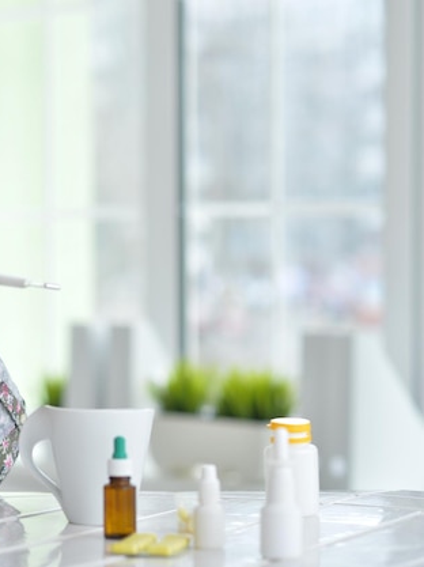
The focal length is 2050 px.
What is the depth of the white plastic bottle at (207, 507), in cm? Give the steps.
Endpoints: (209, 464), (209, 550)
Physical size ≈ 6.8 cm
Apparent size = 550 − 464 = 86 px
Depth = focal length × physical size ÷ apparent size = 2050 × 6.8 ÷ 86 = 162.1 cm
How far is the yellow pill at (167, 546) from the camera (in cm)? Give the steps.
Endpoints: (146, 547), (188, 547)
Physical size ≈ 3.3 cm
Apparent size = 188 − 146 = 42 px
Depth = focal length × physical size ÷ apparent size = 2050 × 3.3 ÷ 42 = 161.1 cm
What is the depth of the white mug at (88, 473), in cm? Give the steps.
Endpoints: (19, 450), (147, 450)
Physical size ≈ 10.9 cm
Apparent size = 147 − 19 = 128 px
Depth = focal length × physical size ÷ apparent size = 2050 × 10.9 ÷ 128 = 174.6 cm
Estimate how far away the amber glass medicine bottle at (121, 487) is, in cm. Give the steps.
Endpoints: (119, 435), (119, 538)
Physical size ≈ 8.4 cm
Apparent size = 538 − 435 = 103 px
Depth = focal length × physical size ÷ apparent size = 2050 × 8.4 ÷ 103 = 167.2 cm
